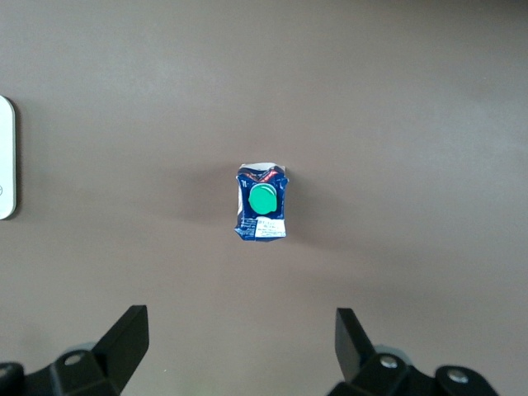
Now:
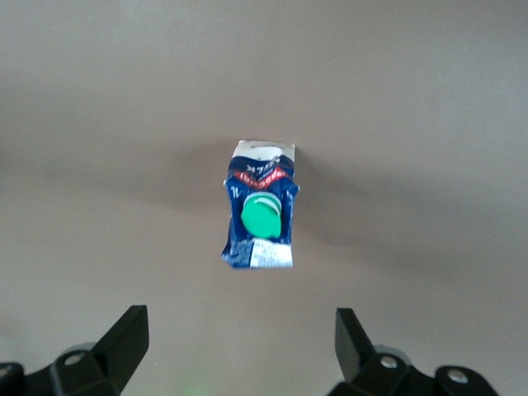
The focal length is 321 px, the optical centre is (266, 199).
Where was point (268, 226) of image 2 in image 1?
[268, 204]
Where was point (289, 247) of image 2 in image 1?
[282, 221]
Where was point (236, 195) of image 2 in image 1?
[244, 185]
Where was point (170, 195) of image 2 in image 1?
[185, 209]
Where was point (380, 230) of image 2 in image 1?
[358, 235]
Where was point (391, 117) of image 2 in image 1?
[358, 144]
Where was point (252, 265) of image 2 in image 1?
[257, 236]
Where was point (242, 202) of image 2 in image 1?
[249, 190]
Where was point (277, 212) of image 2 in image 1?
[274, 195]
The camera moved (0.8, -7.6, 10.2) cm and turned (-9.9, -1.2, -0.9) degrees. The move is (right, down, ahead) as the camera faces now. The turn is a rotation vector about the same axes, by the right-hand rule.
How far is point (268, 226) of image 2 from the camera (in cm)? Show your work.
Match in image 1: (268, 204)
Lens distortion: small
Without the rotation = (268, 204) rotated by (9.9, 1.2, 0.9) degrees = (275, 148)
Parallax in y = 148 − 226 = -78 px
Pixels from centre = 148 − 199 = -51 px
Depth = (focal length × move down − pixels from centre × move ahead) / parallax = (321 × (-7.6) − (-51) × 10.2) / (-78) = (-2439.6 − (-520.2)) / (-78) = -1919.4 / (-78) = 24.6 cm
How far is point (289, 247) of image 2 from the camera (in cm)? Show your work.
Match in image 1: (282, 221)
Lens distortion: small
Without the rotation = (282, 221) rotated by (9.9, 1.2, 0.9) degrees = (289, 166)
Parallax in y = 166 − 247 = -81 px
Pixels from centre = 166 − 199 = -33 px
Depth = (focal length × move down − pixels from centre × move ahead) / parallax = (321 × (-7.6) − (-33) × 10.2) / (-81) = (-2439.6 − (-336.6)) / (-81) = -2103 / (-81) = 26.0 cm
